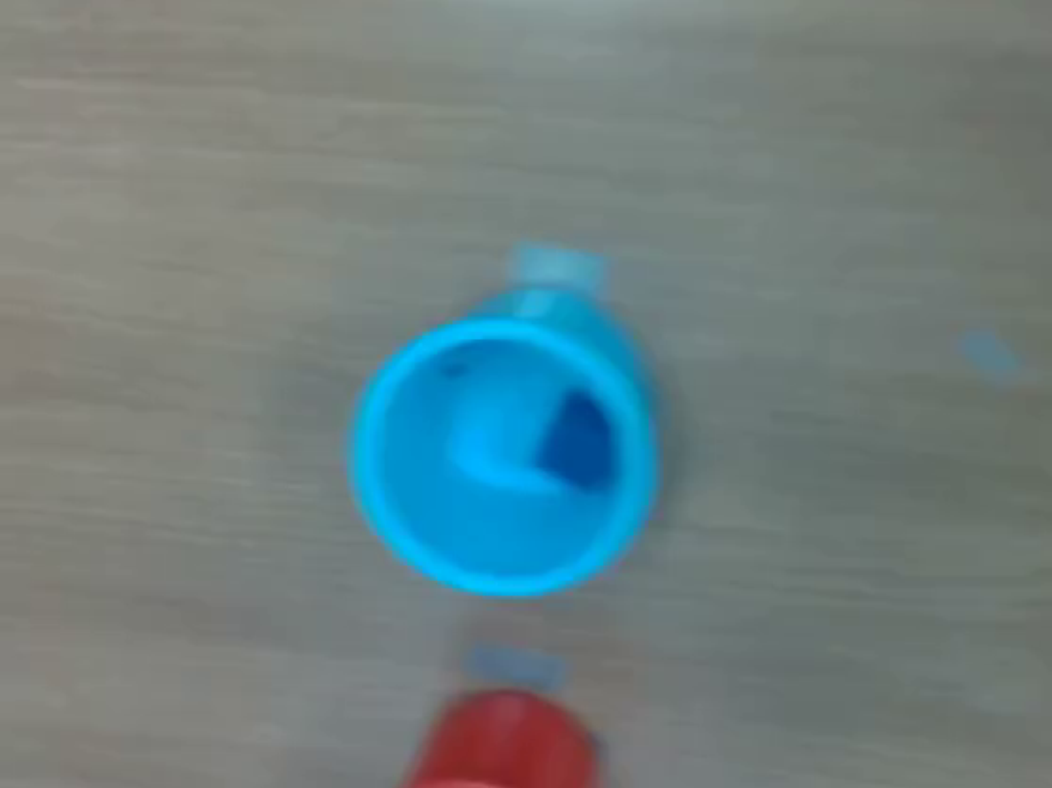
* **width across the light blue cup @ x=504, y=434:** 12 cm
* **the red cup @ x=504, y=749 z-depth:** 46 cm
